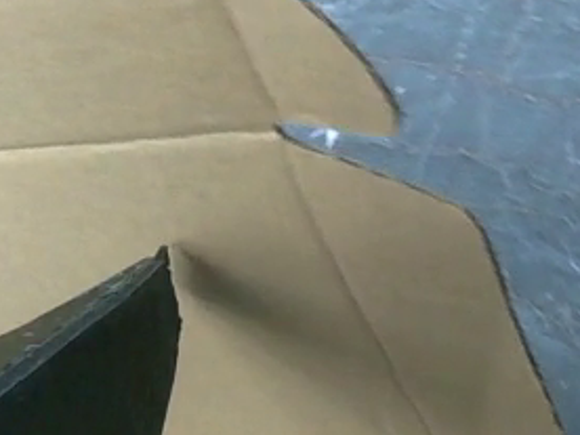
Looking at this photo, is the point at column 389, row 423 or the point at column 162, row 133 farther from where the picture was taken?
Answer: The point at column 389, row 423
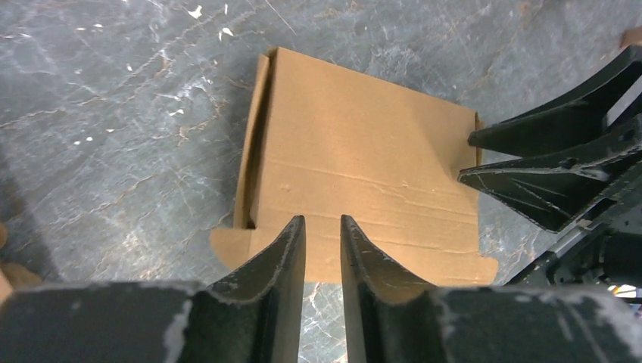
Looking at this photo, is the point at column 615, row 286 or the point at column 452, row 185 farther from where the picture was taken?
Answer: The point at column 615, row 286
